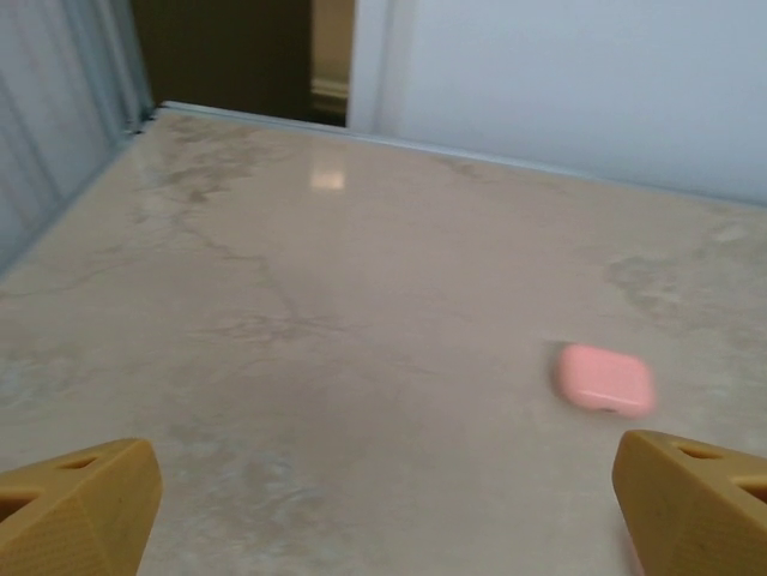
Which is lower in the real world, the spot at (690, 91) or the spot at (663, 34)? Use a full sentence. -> Of the spot at (690, 91) and the spot at (663, 34), the spot at (690, 91) is lower.
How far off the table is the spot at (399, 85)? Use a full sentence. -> Measured up from the table, the spot at (399, 85) is at 2.2 cm.
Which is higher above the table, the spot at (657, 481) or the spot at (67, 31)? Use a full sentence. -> Of the spot at (657, 481) and the spot at (67, 31), the spot at (657, 481) is higher.
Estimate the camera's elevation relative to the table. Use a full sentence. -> The lens's height over the table is 25.9 cm.
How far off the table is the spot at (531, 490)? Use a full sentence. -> Relative to the table, the height of the spot at (531, 490) is 0.0 cm.
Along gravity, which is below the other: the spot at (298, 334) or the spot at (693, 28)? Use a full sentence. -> The one that's lower is the spot at (298, 334).
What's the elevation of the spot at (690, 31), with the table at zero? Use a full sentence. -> Measured up from the table, the spot at (690, 31) is at 12.8 cm.
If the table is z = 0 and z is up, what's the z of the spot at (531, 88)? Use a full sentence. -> Measured up from the table, the spot at (531, 88) is at 4.4 cm.
